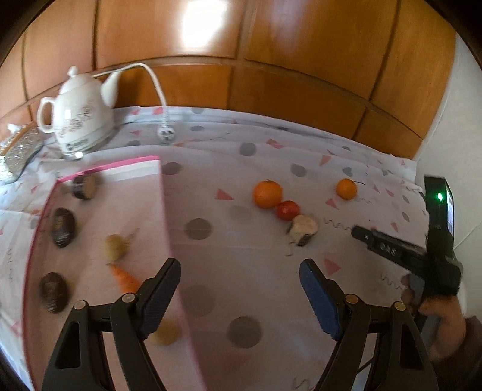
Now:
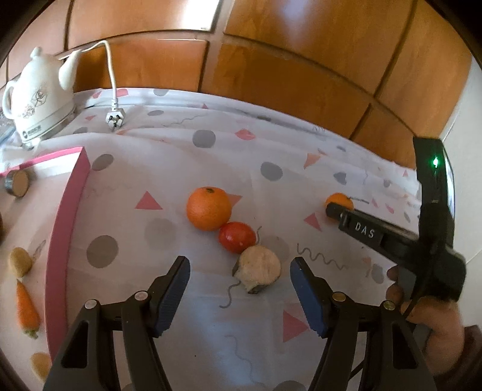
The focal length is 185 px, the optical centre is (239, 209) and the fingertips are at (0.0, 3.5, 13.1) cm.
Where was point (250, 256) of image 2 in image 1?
[299, 220]
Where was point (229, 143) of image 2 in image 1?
[266, 152]
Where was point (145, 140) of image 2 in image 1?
[204, 151]
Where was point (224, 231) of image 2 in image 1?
[281, 207]
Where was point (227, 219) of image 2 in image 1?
[280, 200]
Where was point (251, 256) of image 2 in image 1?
[299, 220]
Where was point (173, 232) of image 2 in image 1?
[248, 212]
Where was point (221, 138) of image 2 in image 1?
[260, 148]
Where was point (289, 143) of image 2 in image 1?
[306, 148]
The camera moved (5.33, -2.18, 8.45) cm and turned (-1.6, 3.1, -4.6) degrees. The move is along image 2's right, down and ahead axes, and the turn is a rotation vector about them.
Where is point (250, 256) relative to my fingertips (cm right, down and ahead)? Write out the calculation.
Match in image 1: (299, 220)
Lens distortion: too large to triangulate
Depth by eye ≈ 13.5 cm
Right of the camera = (x - centre x) * depth / focal length = (250 - 239) * 13.5 / 185 = 0.8 cm
Down from the camera = (y - centre y) * depth / focal length = (256 - 209) * 13.5 / 185 = 3.4 cm
From the fingertips = (right, down, depth) - fingertips = (0.8, 3.4, 13.5) - (0.0, 3.5, 13.1) = (0.8, -0.1, 0.4) cm
Would closing now pinch that exact spot? yes
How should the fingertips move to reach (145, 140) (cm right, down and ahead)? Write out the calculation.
Match in image 1: (204, 151)
Lens distortion: too large to triangulate
Depth by eye ≈ 20.4 cm
Right of the camera ≈ -12.0 cm
Down from the camera ≈ -8.9 cm
From the fingertips = (right, down, depth) - fingertips = (-12.0, -8.9, 20.4) - (0.0, 3.5, 13.1) = (-12.0, -12.4, 7.3) cm
Would closing now pinch that exact spot? no
